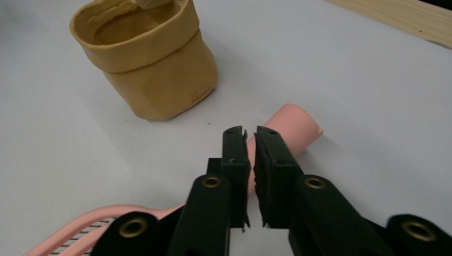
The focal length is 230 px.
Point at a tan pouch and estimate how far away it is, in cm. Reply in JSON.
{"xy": [143, 45], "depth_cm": 13.1}
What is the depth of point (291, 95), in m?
0.191
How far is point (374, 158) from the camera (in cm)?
15.6
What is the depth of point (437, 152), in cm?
15.4
